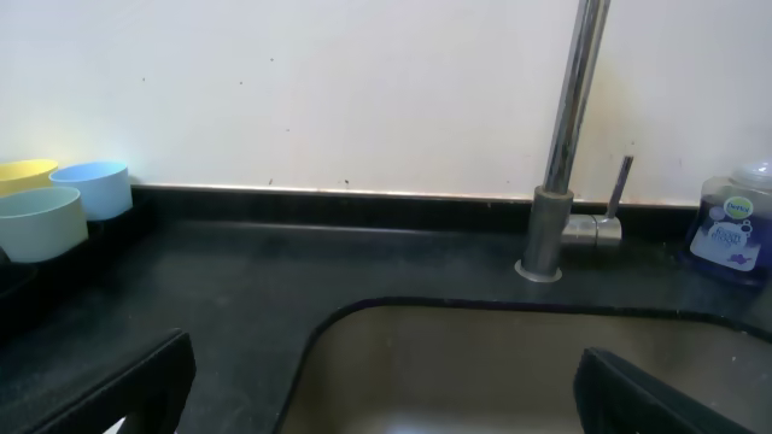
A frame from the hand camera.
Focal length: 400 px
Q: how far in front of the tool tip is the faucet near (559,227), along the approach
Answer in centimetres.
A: about 28.3 cm
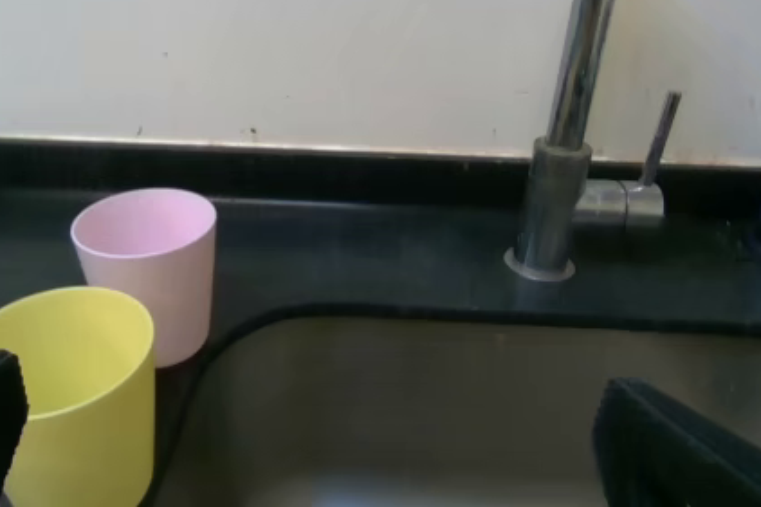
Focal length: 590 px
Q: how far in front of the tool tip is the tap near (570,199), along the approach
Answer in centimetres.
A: about 28.3 cm
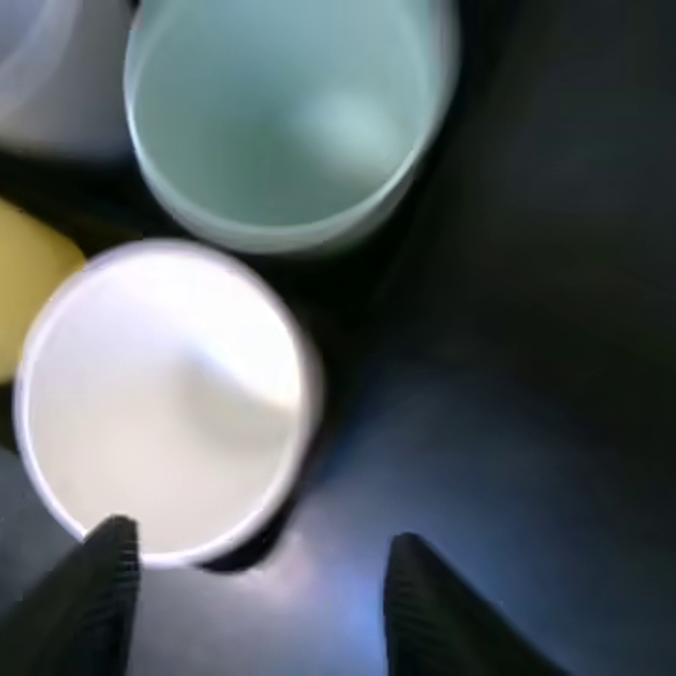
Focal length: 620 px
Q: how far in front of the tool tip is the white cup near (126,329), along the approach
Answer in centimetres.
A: about 6.9 cm
